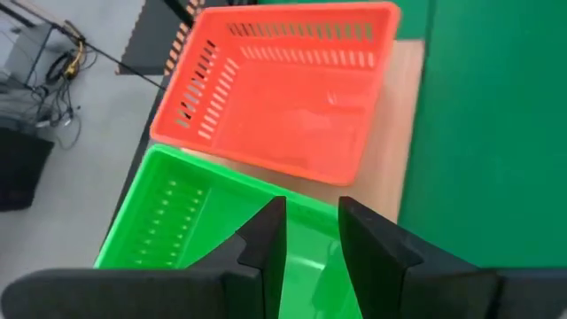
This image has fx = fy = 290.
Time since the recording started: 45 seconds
How much extra depth does pixel (443,51) have over the green basket located at (168,221) (meters)? Roughly is fine. Number only.
Answer: 0.05
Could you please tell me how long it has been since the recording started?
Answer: 45 seconds
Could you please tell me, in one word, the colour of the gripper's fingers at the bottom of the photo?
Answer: Black
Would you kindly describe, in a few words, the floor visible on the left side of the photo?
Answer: A plain grey floor
What's the depth to pixel (141,34) (meters)? Roughly is fine. Number only.
Answer: 1.83
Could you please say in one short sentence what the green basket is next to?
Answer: The green basket is next to a red-orange basket.
Estimate depth: the red-orange basket located at (283,89). [meters] Roughly is fine. Number only.
Answer: 0.24
